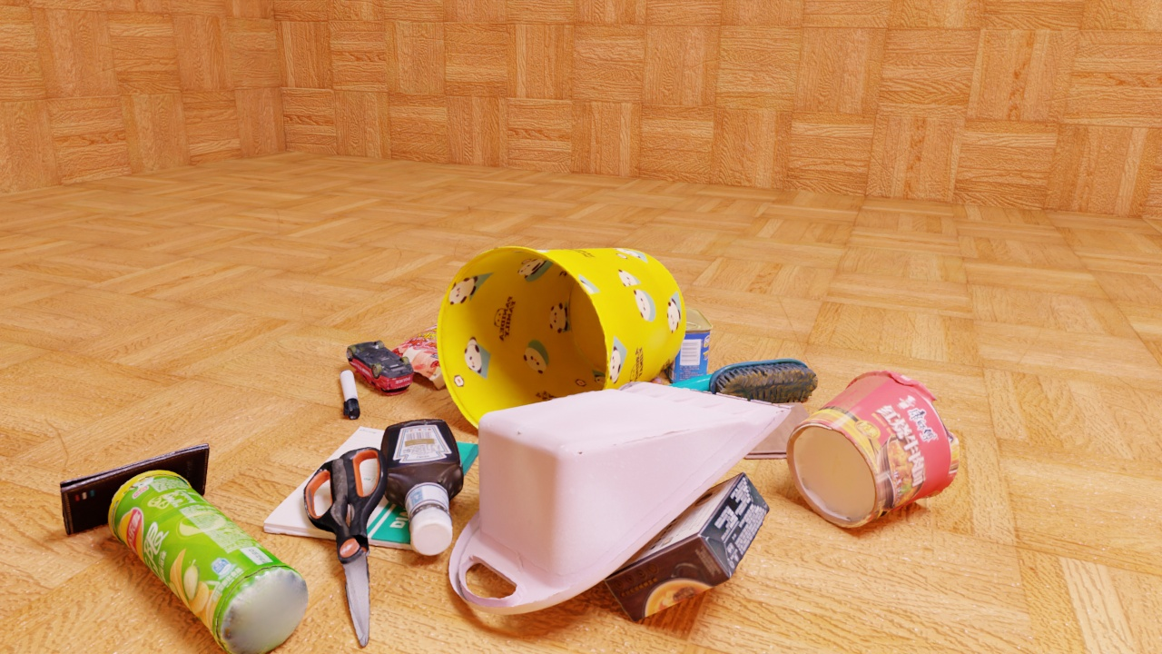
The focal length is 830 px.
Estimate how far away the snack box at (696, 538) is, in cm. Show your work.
Edges: (627, 614), (763, 497)
Real size: about 14.8 cm
Apparent size = sqrt((763 - 627)^2 + (614 - 497)^2) = 179 px
Depth = focal length * real size / apparent size = 830 * 14.8 / 179 = 68.6 cm
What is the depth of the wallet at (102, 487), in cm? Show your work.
Edges: (62, 509), (207, 469)
Real size: about 13.8 cm
Apparent size = sqrt((207 - 62)^2 + (509 - 469)^2) = 150 px
Depth = focal length * real size / apparent size = 830 * 13.8 / 150 = 76.4 cm
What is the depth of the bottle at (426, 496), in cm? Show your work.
Edges: (418, 419), (431, 555)
Real size: about 13.2 cm
Apparent size = sqrt((431 - 418)^2 + (555 - 419)^2) = 137 px
Depth = focal length * real size / apparent size = 830 * 13.2 / 137 = 80.0 cm
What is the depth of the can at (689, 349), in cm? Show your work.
Edges: (692, 308), (676, 382)
Real size: about 10.5 cm
Apparent size = sqrt((692 - 676)^2 + (382 - 308)^2) = 76 px
Depth = focal length * real size / apparent size = 830 * 10.5 / 76 = 114.7 cm
